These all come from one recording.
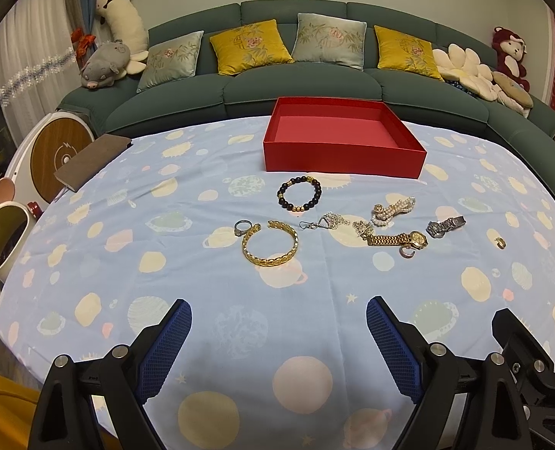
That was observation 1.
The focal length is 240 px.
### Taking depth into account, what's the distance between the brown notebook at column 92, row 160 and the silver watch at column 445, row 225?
Around 28.5 inches, point to point.

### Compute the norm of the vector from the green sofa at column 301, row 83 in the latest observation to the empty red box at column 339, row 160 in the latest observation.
I'd say 30.5 inches.

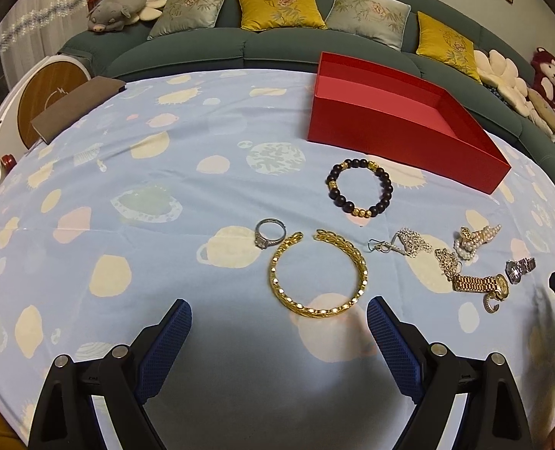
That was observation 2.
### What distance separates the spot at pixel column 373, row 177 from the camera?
Approximately 7.8 inches.

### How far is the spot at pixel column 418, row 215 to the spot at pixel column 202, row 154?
roughly 7.8 inches

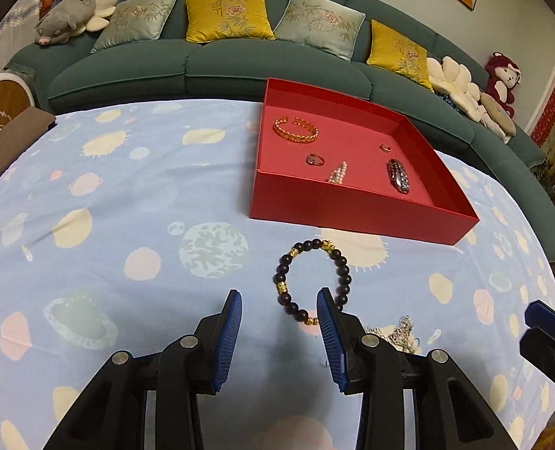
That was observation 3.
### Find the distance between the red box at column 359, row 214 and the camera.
Somewhere near 7.3 inches.

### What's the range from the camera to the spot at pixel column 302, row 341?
It's about 5.4 inches away.

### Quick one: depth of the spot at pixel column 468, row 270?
Estimated at 8.1 inches.

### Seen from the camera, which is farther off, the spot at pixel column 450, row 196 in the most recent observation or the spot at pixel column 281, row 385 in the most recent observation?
The spot at pixel column 450, row 196 in the most recent observation is more distant.

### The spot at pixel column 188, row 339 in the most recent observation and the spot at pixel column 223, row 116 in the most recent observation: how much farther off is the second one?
About 8.8 inches.

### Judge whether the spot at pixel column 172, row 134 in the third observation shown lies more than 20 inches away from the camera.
no

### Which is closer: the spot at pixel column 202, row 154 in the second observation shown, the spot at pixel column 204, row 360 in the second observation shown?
Should be the spot at pixel column 204, row 360 in the second observation shown.

